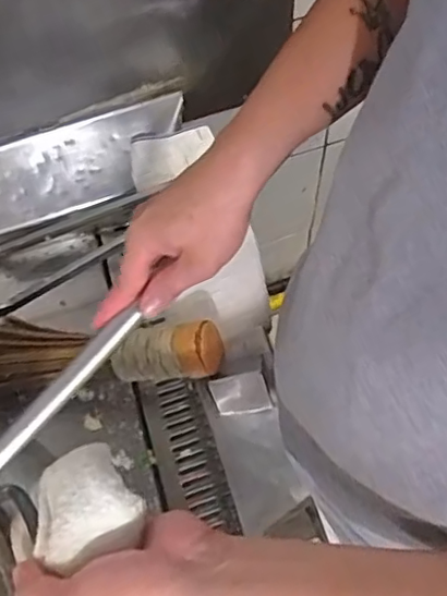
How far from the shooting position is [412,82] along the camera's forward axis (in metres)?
0.282

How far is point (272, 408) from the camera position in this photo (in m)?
0.636

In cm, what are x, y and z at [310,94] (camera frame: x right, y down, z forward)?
(6.1, -14.4, 42.4)

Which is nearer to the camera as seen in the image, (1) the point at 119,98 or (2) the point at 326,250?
(2) the point at 326,250

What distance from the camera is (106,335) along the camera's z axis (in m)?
0.483

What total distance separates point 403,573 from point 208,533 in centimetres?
11.7

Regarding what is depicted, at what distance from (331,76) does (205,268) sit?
0.163m

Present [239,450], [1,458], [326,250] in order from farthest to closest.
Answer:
[239,450], [1,458], [326,250]

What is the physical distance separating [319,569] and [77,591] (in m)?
0.133

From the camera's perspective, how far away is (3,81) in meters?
0.673

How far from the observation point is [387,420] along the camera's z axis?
358mm

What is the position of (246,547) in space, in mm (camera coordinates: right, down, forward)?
(15, 138, 384)

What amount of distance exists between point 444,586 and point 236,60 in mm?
592

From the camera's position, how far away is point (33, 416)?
1.572 ft

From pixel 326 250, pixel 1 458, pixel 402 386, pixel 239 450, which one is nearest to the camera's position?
pixel 402 386

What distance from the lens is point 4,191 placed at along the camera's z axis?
2.427ft

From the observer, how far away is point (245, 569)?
0.369m

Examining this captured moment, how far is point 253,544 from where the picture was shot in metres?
0.385

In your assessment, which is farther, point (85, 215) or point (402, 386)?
point (85, 215)

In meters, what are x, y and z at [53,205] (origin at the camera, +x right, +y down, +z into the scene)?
(-0.198, -0.111, 0.749)

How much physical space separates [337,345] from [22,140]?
1.629 ft

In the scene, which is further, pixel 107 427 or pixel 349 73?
pixel 107 427

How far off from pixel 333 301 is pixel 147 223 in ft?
0.483
